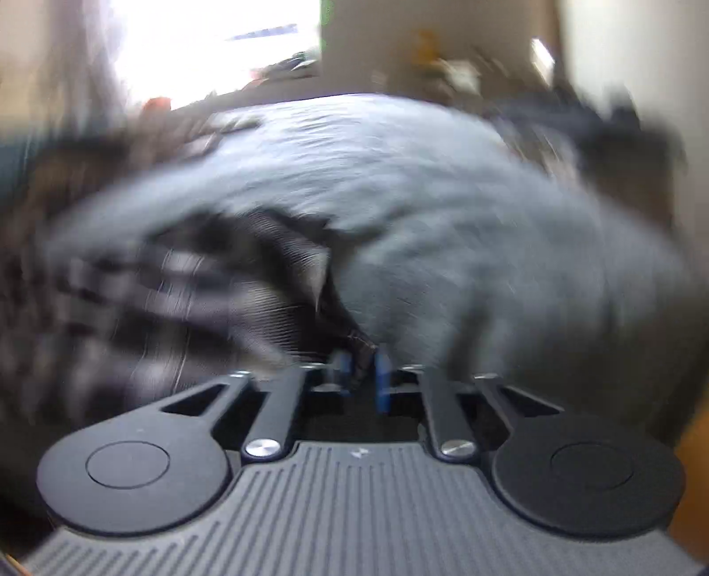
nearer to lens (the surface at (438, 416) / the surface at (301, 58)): the surface at (438, 416)
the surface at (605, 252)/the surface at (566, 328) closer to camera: the surface at (566, 328)
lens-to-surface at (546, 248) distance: 22.0 cm
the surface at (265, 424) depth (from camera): 6.7 cm
